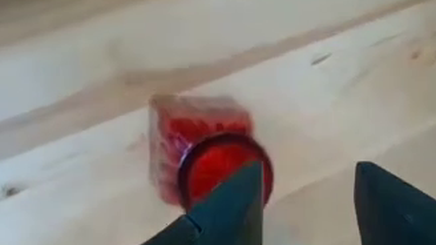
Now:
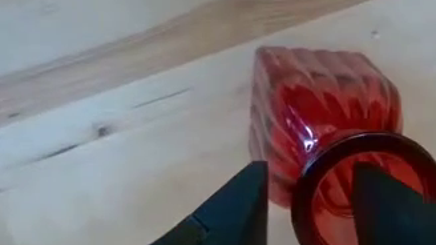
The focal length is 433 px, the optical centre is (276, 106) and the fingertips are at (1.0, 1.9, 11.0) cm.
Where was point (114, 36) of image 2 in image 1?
[27, 108]
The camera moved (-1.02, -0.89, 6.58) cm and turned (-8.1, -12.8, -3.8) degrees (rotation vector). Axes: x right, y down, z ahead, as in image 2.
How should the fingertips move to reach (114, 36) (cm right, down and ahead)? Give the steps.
In image 1: (27, 108)
Lens distortion: small, but there's too little parallax to triangulate reliably
Depth by eye: about 19.2 cm
Right of the camera = (x - centre x) * depth / focal length = (114 - 276) * 19.2 / 433 = -7.2 cm
Down from the camera = (y - centre y) * depth / focal length = (36 - 106) * 19.2 / 433 = -3.1 cm
Offset = (right, down, depth) - fingertips = (-7.2, -3.1, 19.2) - (1.0, 1.9, 11.0) = (-8.2, -5.0, 8.2) cm
Between the fingers? no
